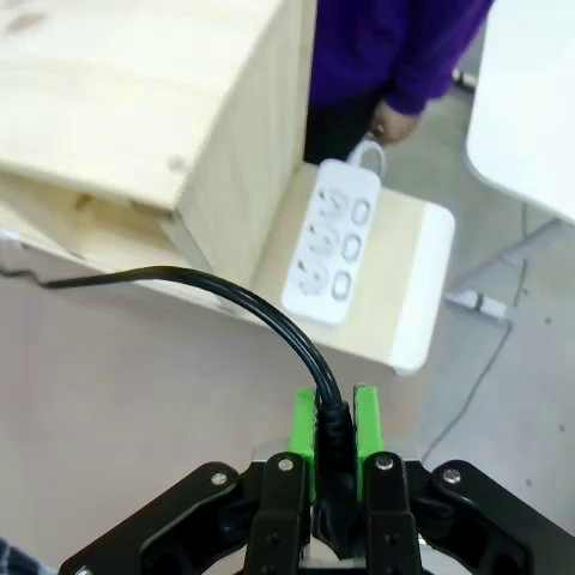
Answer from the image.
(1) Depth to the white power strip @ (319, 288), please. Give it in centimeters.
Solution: I'd say 43.5 centimeters.
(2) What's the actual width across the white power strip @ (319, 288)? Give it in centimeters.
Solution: That'd be about 6.7 centimeters.
